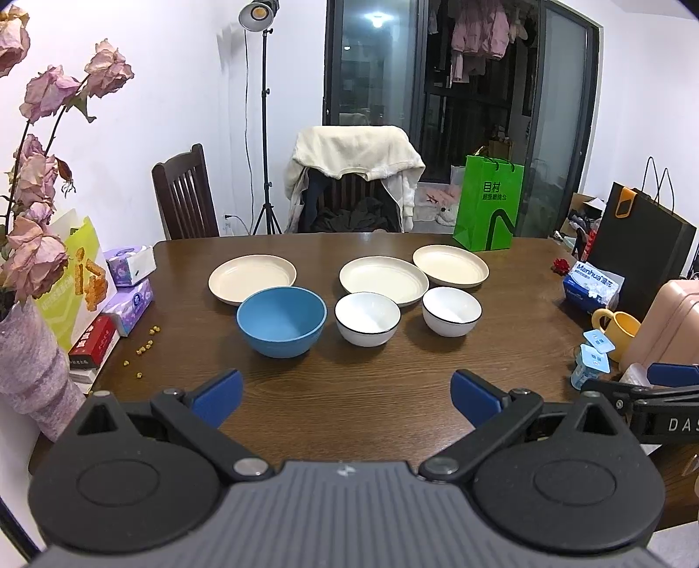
I want to know how far the surface at column 313, row 57 is from the camera. Give it in m. Just the number.
1.653
I'm checking: the table at column 350, row 394 further than 0.4m from the camera?
yep
